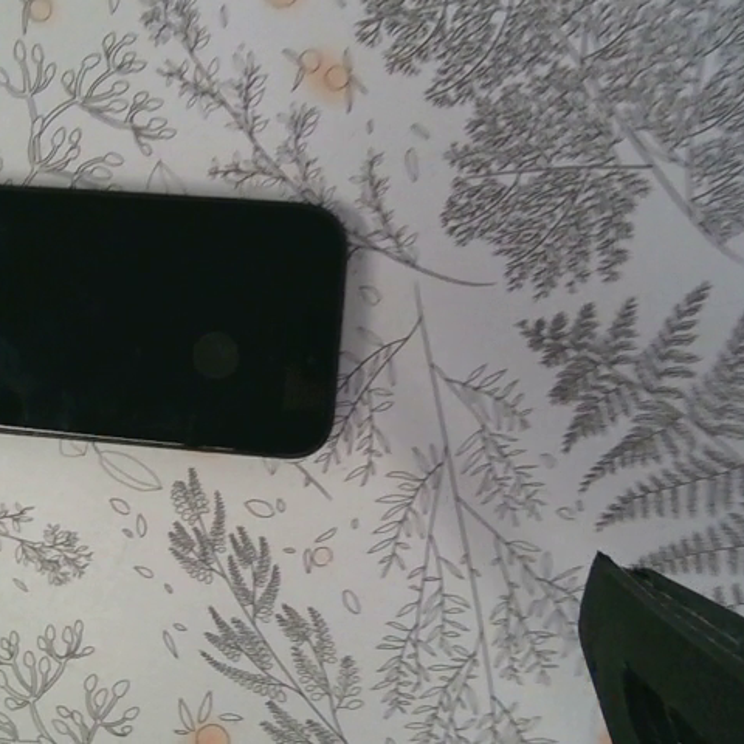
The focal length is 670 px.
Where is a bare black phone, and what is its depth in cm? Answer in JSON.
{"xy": [90, 321], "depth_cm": 18.9}
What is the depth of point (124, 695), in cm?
20.4
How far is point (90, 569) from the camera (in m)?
0.202
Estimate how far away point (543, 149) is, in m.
0.188
